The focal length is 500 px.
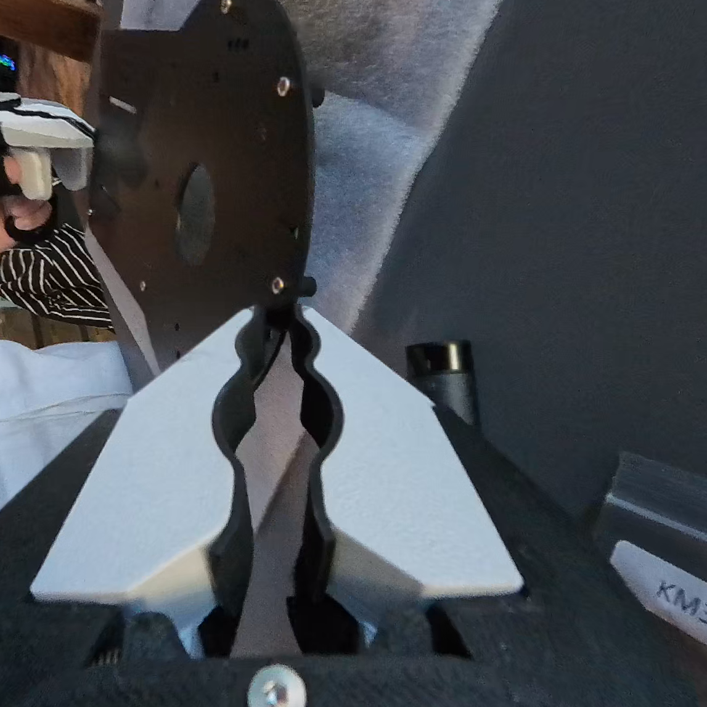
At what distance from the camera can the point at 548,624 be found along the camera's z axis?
6.4cm

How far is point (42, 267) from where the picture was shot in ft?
4.66

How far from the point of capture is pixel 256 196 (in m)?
0.16

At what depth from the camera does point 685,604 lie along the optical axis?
102 mm

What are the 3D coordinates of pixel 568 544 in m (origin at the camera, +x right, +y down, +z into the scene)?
(0.029, 0.027, 0.075)

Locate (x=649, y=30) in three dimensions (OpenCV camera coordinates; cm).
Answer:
(5.6, -6.4, 10.8)

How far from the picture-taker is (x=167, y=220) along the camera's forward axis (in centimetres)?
22.1

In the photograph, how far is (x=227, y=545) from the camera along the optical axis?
0.07 meters

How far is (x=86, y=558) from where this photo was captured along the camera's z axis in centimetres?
6.3

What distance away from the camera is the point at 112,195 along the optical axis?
301 mm

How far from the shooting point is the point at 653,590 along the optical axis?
106 millimetres

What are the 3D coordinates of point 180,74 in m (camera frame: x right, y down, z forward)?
(-0.078, -0.122, 0.207)
